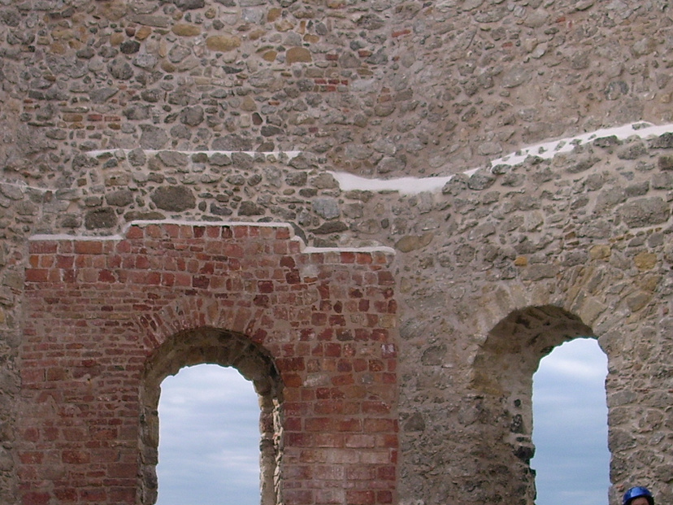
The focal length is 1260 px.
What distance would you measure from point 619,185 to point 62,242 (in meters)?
4.76

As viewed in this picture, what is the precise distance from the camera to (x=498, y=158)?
11151 mm

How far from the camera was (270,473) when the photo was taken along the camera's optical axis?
44.5ft

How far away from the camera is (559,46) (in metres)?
11.1

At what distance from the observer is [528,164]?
10866mm

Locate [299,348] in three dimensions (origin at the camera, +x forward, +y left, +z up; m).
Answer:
(10.98, 0.32, -0.84)

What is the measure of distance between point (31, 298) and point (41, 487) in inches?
64.7

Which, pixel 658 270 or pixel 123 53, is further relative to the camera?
pixel 123 53

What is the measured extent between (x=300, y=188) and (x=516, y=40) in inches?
92.1

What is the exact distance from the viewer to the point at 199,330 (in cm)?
1100

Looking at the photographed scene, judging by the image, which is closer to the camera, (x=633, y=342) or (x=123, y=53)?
(x=633, y=342)

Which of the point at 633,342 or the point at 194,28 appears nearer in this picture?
the point at 633,342

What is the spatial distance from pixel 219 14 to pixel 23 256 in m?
3.03

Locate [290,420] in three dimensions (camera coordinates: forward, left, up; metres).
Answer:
(10.81, 0.40, -1.46)

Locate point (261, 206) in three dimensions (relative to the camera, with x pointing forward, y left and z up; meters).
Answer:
(11.44, 0.69, 0.41)

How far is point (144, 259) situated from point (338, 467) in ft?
8.15

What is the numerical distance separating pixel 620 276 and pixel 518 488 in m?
2.10

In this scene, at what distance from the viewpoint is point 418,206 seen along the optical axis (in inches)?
450

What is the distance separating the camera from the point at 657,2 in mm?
10715

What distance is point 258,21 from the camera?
12047 mm

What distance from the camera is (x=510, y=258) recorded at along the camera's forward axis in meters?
10.8
